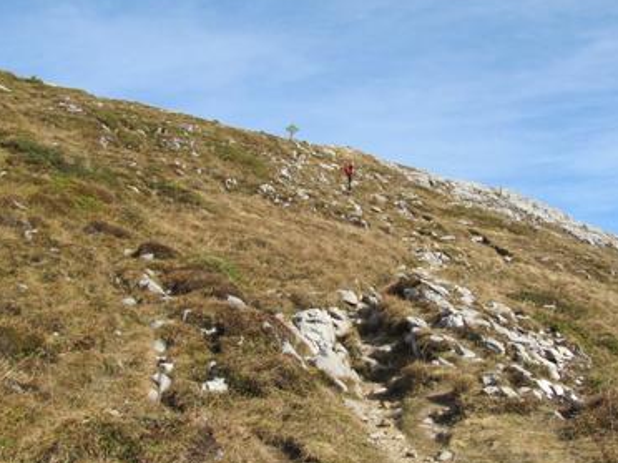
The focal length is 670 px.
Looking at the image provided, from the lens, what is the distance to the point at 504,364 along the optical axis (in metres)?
17.8

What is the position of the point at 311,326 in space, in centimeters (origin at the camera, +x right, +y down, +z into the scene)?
(8, 263, 1850)

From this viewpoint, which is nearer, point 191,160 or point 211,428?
point 211,428

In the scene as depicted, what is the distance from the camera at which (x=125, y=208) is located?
2431 cm

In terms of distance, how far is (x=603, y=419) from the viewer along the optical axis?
14.9m

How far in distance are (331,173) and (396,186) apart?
6.45 meters

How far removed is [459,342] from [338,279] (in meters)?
5.46

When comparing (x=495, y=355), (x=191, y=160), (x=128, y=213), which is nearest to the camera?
(x=495, y=355)

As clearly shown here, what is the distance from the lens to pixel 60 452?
9.88 m

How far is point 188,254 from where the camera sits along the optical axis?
68.9 ft

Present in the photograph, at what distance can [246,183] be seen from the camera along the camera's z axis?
36.8 metres

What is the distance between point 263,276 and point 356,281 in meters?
3.52

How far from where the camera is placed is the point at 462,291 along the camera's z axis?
24.1 m

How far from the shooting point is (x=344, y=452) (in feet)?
39.9

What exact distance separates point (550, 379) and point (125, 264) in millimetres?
12267

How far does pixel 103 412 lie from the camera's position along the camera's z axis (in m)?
11.2

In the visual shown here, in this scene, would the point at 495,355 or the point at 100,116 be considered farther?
the point at 100,116

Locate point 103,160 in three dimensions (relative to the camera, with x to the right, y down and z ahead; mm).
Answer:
(-9521, -3304, 31637)

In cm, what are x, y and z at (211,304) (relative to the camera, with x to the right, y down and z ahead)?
(-242, 184, 1682)

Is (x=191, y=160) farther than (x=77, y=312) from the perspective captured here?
Yes

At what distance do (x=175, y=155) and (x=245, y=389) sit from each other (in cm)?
2672

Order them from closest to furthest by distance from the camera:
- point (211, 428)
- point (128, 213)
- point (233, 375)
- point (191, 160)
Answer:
point (211, 428)
point (233, 375)
point (128, 213)
point (191, 160)

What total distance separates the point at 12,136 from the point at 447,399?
22.1m
